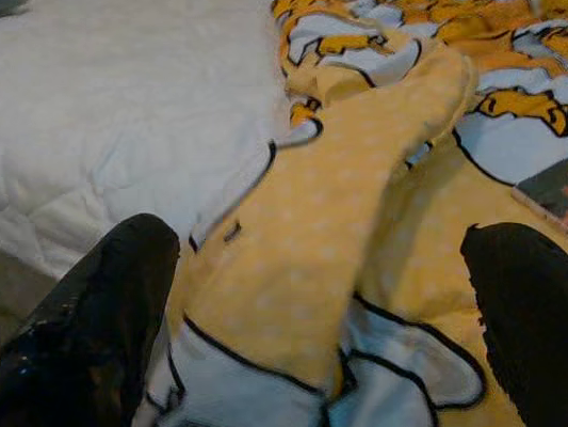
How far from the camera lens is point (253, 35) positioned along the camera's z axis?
2.441ft

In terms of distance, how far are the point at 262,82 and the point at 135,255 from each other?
0.540 m

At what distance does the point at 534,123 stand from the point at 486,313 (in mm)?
416

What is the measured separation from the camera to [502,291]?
3.40 inches

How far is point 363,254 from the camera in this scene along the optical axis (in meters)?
0.280

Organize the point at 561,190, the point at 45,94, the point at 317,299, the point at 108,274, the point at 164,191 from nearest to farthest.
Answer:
the point at 108,274 < the point at 317,299 < the point at 561,190 < the point at 164,191 < the point at 45,94

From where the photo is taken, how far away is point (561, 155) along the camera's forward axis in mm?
392

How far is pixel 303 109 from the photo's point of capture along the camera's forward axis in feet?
1.437

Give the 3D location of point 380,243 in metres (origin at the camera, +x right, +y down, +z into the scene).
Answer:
(0.076, 0.024, 0.336)

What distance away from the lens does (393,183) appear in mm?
308

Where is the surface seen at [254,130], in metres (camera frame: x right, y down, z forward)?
(-0.034, -0.095, 0.492)

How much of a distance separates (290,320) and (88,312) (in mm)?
225

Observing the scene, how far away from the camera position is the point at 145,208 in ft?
1.416

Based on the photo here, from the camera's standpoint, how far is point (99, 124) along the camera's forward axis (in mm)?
538

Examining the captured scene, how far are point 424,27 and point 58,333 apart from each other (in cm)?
72.3

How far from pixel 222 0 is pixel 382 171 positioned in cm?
80.0

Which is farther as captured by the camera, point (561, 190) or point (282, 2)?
point (282, 2)

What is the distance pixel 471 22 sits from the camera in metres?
0.656

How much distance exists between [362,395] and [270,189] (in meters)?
0.164

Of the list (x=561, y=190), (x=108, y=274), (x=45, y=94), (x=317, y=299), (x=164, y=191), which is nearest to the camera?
(x=108, y=274)

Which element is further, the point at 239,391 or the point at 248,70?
the point at 248,70

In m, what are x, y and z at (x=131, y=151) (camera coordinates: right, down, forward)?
(-0.173, -0.071, 0.489)

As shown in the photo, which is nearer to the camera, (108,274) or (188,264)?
(108,274)
